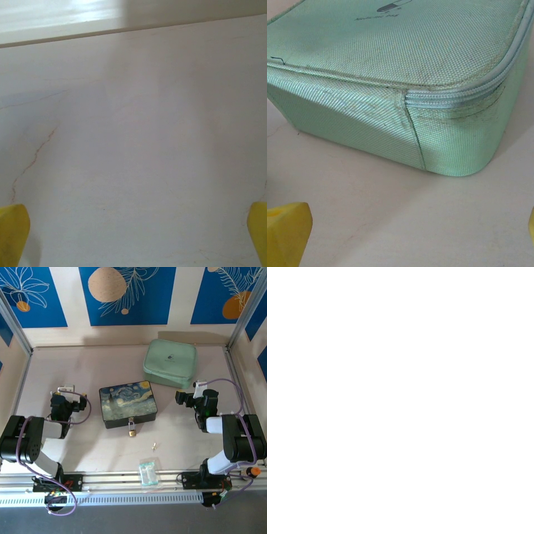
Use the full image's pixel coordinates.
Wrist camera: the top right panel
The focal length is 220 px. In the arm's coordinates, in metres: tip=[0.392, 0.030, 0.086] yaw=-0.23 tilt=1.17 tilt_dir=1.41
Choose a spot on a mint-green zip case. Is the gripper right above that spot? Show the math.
Mint-green zip case: at (402, 73)
Where the gripper would land: (437, 254)
Offset right in the picture ~ -0.009 m
Offset up in the picture ~ 0.083 m
Picture right, in the arm's axes = (cos(yaw), sin(yaw)) = (cos(-0.23), sin(-0.23)) = (0.974, -0.228)
Picture up, in the arm's axes = (-sin(yaw), cos(yaw)) = (0.228, 0.974)
Move = offset right * picture right + offset up * picture up = -0.009 * (0.974, -0.228) + 0.083 * (0.228, 0.974) = (0.010, 0.083) m
Target = tip + move = (0.392, 0.030) + (0.010, 0.083) = (0.402, 0.113) m
Distance to move = sqrt(0.010**2 + 0.083**2) = 0.084 m
Lined up (within 0.02 m)? 0.084 >= 0.02, so no
